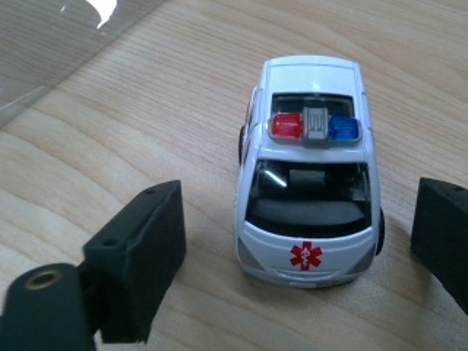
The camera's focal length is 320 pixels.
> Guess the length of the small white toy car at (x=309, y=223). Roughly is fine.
6 centimetres
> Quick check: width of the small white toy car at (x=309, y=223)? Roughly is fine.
3 centimetres
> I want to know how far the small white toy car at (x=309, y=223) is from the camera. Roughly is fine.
8 centimetres
